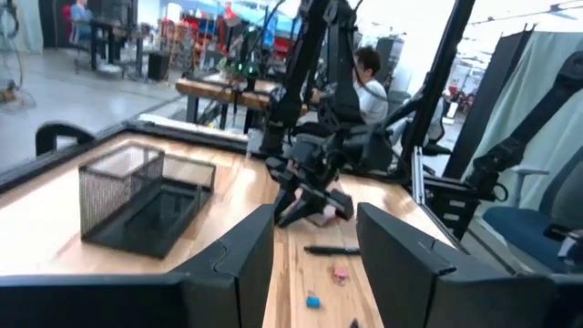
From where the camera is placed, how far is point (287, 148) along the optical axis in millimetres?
799

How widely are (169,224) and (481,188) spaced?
2.637 feet

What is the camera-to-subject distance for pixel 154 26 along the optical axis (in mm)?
4660

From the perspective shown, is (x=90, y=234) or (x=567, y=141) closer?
(x=90, y=234)

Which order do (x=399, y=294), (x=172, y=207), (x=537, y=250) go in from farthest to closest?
(x=537, y=250), (x=172, y=207), (x=399, y=294)

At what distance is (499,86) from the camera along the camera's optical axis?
273.6cm

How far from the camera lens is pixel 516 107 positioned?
2580 millimetres

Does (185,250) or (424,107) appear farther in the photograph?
(424,107)

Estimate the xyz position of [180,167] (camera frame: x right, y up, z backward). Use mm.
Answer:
(-208, -1, -545)

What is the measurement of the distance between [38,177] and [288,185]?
407mm

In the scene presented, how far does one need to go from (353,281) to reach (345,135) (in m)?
0.23

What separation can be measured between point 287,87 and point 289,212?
34.1 centimetres

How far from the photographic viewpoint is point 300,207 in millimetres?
500

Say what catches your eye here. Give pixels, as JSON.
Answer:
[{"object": "seated person", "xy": [363, 75]}]

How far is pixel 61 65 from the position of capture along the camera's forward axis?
522.1cm

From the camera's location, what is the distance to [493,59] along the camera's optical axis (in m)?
2.88

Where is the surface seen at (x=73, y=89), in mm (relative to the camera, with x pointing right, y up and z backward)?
(-3123, 1092, -4139)

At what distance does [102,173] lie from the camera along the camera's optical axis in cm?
33.6
